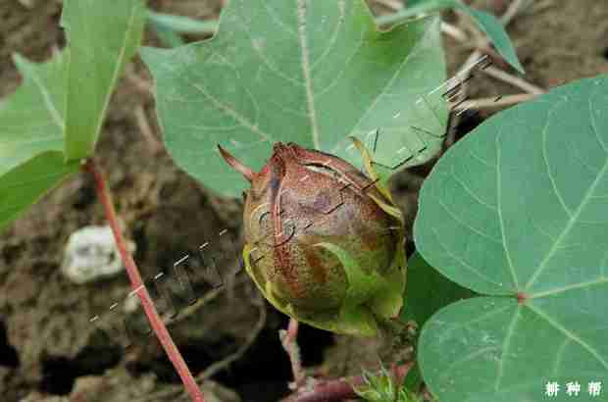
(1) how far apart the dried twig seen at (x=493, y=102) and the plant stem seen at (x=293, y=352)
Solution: approximately 12.2 cm
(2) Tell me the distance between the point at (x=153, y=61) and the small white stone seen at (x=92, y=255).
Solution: approximately 8.3 cm
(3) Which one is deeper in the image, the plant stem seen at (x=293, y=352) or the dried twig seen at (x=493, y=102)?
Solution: the dried twig
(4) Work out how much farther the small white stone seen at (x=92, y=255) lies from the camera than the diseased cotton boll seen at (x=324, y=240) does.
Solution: approximately 11.3 cm
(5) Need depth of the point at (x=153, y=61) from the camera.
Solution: approximately 30.3 cm
